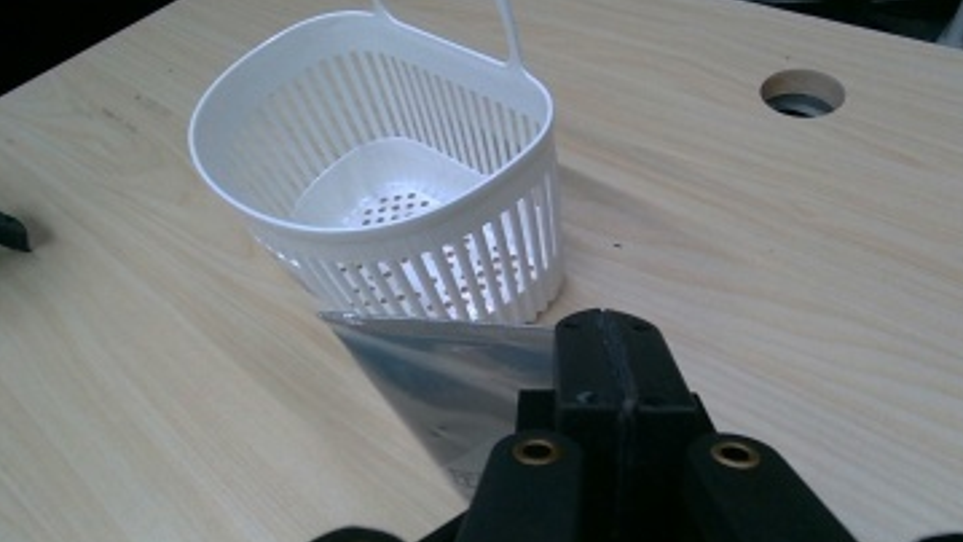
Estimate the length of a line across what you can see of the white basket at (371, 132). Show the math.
Physical size ≈ 14.4 cm
Edges: (194, 156), (553, 156)
Size in the image = 553 - 194 = 359 px
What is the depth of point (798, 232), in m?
0.300
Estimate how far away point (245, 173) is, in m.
0.272
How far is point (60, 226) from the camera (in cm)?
37.7
